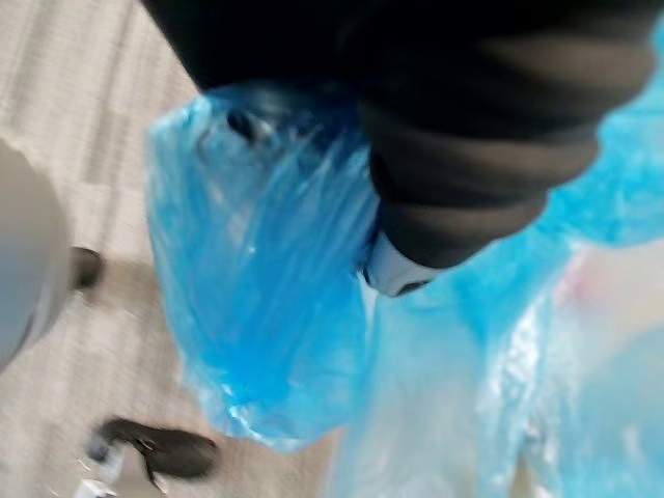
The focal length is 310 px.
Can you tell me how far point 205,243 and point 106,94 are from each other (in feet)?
2.269

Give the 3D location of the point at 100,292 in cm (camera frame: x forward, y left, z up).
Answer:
(54.7, 42.2, -6.0)

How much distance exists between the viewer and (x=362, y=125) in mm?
60

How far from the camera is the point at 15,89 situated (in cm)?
53.8

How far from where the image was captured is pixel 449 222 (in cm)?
6.2

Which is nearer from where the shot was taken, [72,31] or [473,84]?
[473,84]

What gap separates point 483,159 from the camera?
49mm

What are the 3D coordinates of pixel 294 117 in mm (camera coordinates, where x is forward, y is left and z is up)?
(80, 12, 36)

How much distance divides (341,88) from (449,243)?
44mm

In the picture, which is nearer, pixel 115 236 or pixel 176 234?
pixel 176 234

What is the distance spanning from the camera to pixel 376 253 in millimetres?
90

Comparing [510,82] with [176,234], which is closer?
[510,82]

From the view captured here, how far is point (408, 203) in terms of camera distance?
6.3cm

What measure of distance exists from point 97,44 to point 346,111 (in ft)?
2.568

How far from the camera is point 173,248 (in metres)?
0.104

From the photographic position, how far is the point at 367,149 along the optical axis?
0.077 meters

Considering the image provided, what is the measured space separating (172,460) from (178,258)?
1.929 feet
